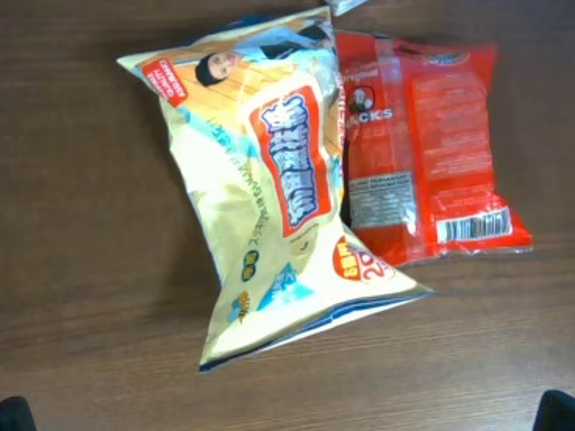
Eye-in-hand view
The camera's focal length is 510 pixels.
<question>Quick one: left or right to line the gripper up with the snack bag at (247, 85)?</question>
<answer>left</answer>
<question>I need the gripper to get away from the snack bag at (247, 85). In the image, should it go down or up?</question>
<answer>down</answer>
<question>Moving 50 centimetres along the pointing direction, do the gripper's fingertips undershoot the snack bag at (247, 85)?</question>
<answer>nope</answer>
